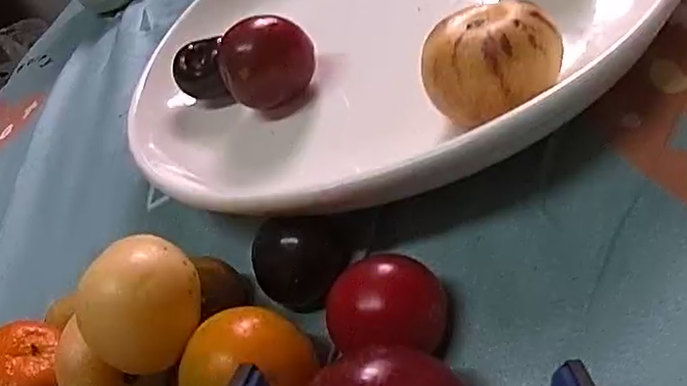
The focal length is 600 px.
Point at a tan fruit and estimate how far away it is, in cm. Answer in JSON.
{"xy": [487, 57], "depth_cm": 16.5}
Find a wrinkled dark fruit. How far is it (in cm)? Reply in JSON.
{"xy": [200, 78], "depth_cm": 25.2}
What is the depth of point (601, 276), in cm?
15.1
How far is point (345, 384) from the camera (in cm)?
12.4
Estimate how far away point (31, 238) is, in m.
0.29
